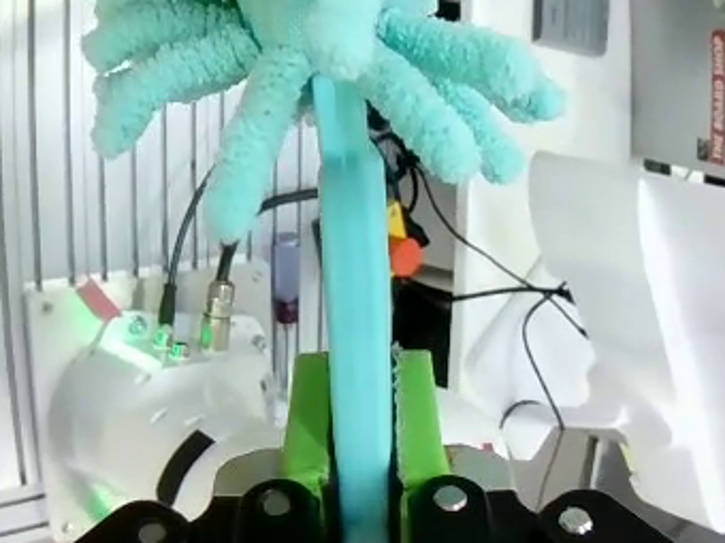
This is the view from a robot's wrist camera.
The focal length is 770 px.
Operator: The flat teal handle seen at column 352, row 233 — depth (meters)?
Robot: 0.115 metres
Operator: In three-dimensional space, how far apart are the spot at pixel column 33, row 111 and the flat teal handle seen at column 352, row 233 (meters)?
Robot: 0.539 metres
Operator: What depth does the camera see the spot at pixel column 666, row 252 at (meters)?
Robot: 0.614 metres
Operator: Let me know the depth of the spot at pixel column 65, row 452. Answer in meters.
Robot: 0.625 metres
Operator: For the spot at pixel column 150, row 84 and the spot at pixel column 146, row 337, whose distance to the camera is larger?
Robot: The spot at pixel column 146, row 337
